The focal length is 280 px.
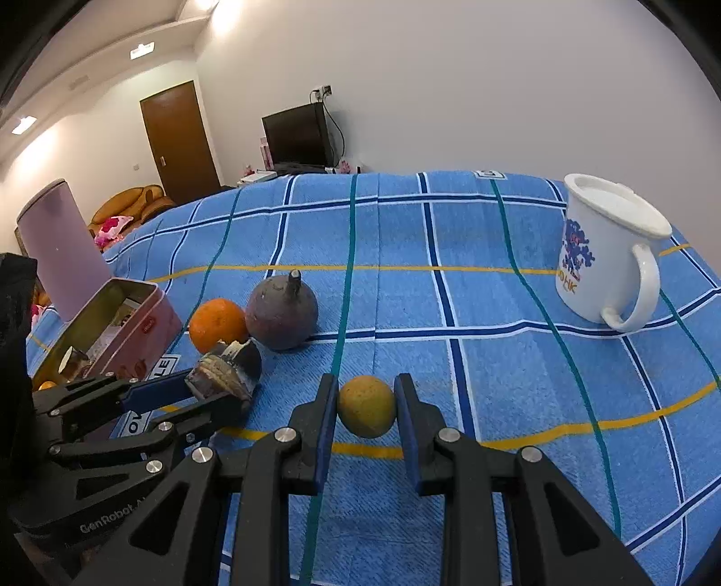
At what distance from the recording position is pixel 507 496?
0.060 m

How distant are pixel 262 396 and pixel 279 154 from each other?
218.7cm

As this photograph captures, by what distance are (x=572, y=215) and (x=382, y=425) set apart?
0.190 m

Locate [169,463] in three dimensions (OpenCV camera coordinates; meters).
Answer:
(-0.071, 0.056, 0.072)

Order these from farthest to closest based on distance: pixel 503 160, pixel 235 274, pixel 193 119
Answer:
pixel 193 119 → pixel 503 160 → pixel 235 274

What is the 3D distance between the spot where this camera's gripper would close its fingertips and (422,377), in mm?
43

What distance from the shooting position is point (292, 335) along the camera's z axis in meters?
0.173

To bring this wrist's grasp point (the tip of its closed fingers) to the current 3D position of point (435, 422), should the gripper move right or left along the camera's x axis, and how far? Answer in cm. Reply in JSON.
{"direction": "right", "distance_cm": 2.3}

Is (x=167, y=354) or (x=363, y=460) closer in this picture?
(x=363, y=460)

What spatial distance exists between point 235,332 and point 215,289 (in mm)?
96

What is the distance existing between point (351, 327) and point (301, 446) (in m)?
0.124

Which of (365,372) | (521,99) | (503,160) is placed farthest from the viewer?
(503,160)

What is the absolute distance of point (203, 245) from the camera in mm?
291

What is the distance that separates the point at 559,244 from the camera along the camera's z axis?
0.730ft

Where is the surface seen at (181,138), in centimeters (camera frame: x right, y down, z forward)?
(-264.4, -250.0, 279.4)

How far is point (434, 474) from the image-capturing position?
0.066m

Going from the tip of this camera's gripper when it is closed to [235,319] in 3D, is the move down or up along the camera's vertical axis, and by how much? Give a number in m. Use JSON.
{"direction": "up", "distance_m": 0.030}

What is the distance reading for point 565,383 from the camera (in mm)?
126

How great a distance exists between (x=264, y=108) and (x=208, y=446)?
8.695 feet

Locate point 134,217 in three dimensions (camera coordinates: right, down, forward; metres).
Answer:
(-2.906, -1.171, 2.456)

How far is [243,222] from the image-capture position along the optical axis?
294mm

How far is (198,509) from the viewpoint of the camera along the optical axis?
0.143ft

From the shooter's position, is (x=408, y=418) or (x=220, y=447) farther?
(x=220, y=447)

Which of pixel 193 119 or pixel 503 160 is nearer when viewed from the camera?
pixel 503 160

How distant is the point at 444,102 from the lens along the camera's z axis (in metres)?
0.935

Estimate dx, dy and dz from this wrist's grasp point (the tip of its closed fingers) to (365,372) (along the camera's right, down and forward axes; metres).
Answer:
(0.000, 0.001, 0.036)

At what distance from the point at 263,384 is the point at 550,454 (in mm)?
173
